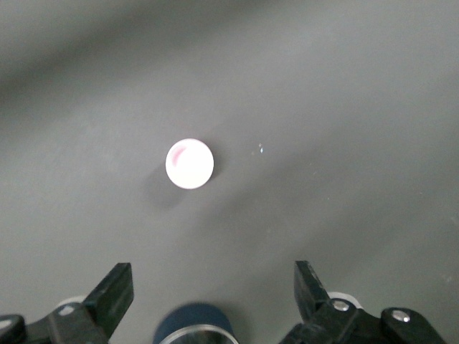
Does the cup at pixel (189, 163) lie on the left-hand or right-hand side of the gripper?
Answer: left
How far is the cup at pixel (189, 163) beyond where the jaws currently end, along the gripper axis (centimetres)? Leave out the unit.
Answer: 31.6
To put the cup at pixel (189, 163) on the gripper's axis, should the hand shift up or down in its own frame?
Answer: up
